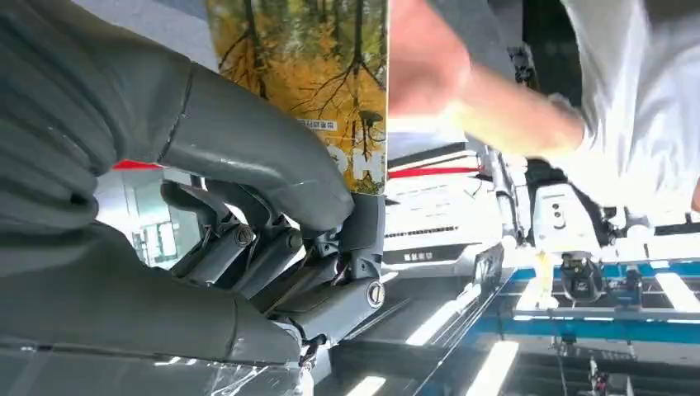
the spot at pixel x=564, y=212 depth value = 173cm.
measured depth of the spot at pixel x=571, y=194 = 172cm.
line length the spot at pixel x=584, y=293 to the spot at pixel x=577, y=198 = 55cm.
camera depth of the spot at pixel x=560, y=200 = 174cm.
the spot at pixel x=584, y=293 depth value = 188cm.
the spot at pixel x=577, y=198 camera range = 171cm.
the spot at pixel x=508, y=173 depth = 201cm.
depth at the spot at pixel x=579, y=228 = 170cm.
